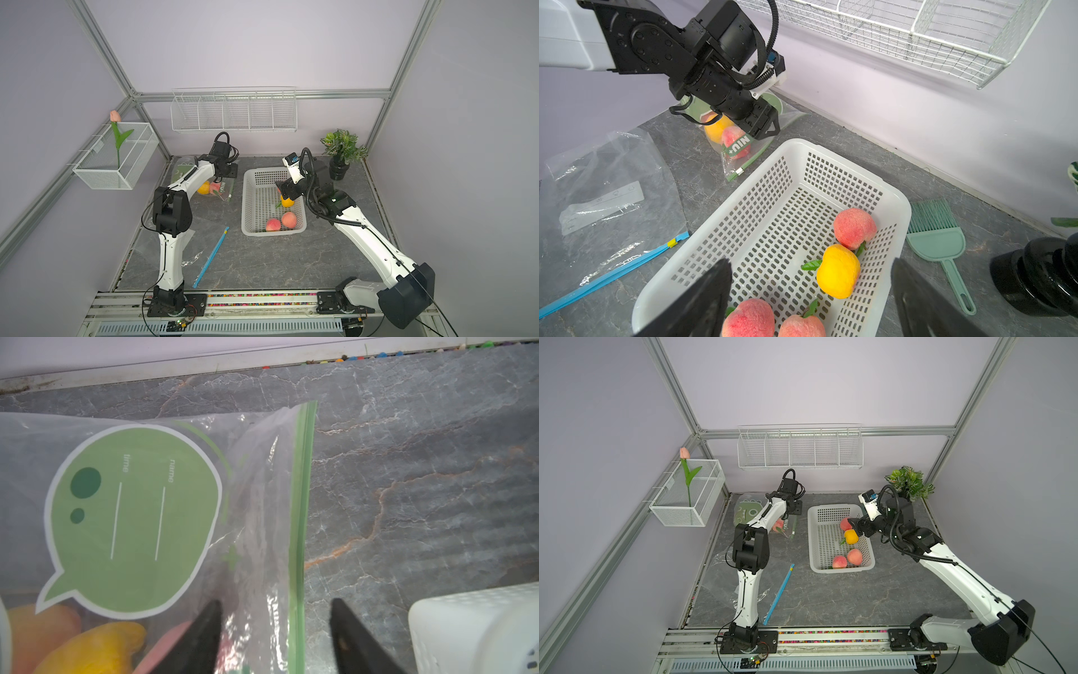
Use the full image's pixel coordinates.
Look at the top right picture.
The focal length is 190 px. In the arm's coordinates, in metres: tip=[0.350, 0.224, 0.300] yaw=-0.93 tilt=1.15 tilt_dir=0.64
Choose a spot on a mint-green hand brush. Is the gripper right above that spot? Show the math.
Mint-green hand brush: pixel (939, 236)
Where the gripper would land: (807, 310)
Offset right in the image ≈ 0.270 m
Offset up in the image ≈ 0.123 m
Image right, in the arm's axes = (cos(yaw), sin(yaw)) = (cos(-0.93), sin(-0.93)) = (0.598, -0.802)
Image up, in the arm's axes = (-sin(yaw), cos(yaw)) = (0.802, 0.598)
Move = offset right * image right + offset up * image up = 0.270 * (0.598, -0.802) + 0.123 * (0.802, 0.598) = (0.260, -0.143) m
New position = tip + move = (0.350, 0.224) + (0.260, -0.143) = (0.610, 0.081) m
Distance to move = sqrt(0.260^2 + (-0.143)^2) = 0.297 m
Lined up (within 0.02 m)? 0.297 >= 0.02, so no
